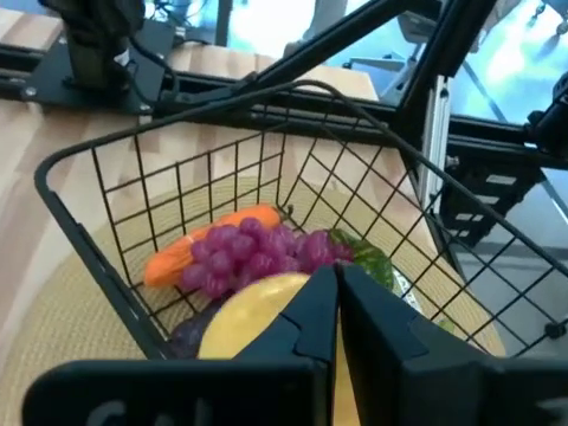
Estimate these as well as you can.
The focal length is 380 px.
The range from the camera to the carrot seen at (184, 256) is 28.5 centimetres.
The range from the camera to pixel (349, 336) is 8.9 centimetres.
The range from the camera to pixel (315, 353) is 6.0 centimetres.
The range from the camera to pixel (194, 215) is 35.9 centimetres.
The range from the camera to pixel (298, 21) is 239.7 centimetres.
The range from the camera to pixel (556, 199) is 193.7 centimetres.
